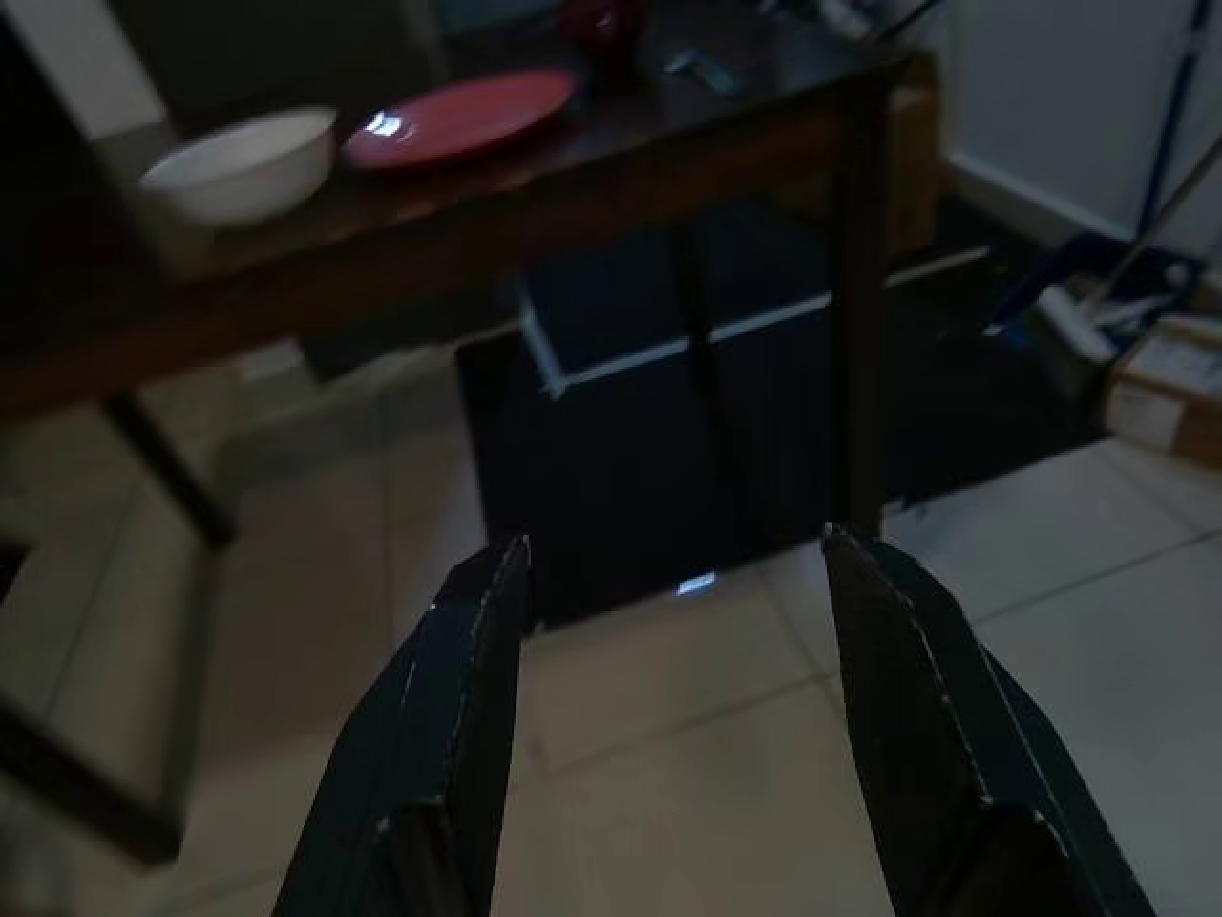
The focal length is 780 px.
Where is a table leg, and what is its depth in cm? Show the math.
Position in the image: (860, 218)
Endpoints: (830, 306), (882, 306)
Size in pixels = 882 − 830 = 52 px
Real size ≈ 4.9 cm
Distance from the camera = focal length × real size ÷ size in pixels = 780 × 4.9 ÷ 52 = 73.5 cm
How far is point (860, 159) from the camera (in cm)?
64.0
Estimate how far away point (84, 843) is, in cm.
96.2
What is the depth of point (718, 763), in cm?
89.1
